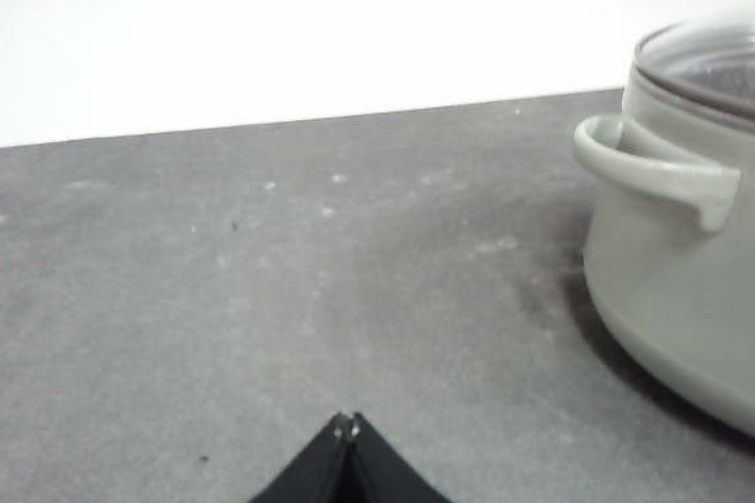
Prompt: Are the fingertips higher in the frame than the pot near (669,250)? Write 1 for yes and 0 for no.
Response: 0

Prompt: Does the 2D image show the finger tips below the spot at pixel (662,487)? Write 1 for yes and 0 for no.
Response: 0

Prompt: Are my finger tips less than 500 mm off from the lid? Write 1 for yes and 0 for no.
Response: 1

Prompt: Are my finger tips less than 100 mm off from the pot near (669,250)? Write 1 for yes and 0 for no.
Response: 0

